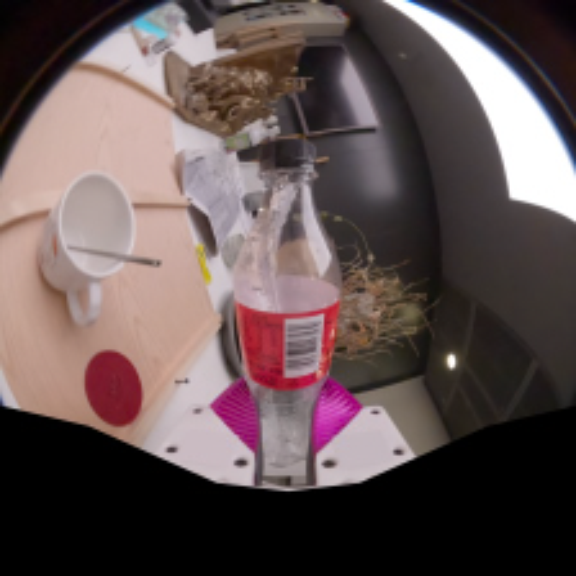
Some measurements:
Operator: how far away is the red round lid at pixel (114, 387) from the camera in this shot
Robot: Around 16.7 cm.
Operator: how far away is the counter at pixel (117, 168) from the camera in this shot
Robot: Around 21.0 cm.
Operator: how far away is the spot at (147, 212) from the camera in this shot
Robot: Around 29.2 cm.
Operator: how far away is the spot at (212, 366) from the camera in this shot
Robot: Around 41.4 cm.
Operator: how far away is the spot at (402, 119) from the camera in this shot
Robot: Around 187.2 cm.
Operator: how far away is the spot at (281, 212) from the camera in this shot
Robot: Around 8.5 cm.
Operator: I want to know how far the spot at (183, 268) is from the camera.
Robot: Around 38.7 cm.
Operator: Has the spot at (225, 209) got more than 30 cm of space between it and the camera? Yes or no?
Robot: Yes.
